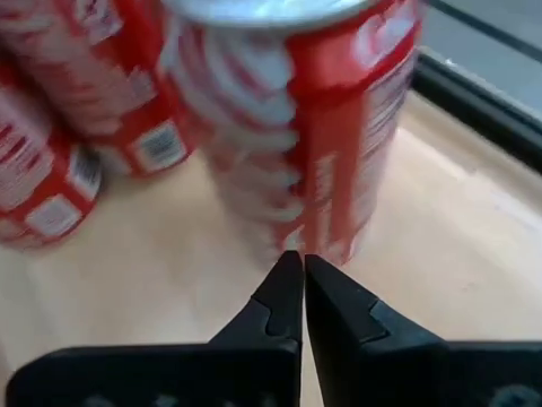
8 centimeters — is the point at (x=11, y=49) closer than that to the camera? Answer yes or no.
No.
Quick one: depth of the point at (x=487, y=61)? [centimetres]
143.5 centimeters.
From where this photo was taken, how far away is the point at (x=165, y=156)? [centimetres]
18.6 centimeters.
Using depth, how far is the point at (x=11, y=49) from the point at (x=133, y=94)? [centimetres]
4.3 centimeters.
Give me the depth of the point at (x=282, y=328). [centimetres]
6.3 centimeters.
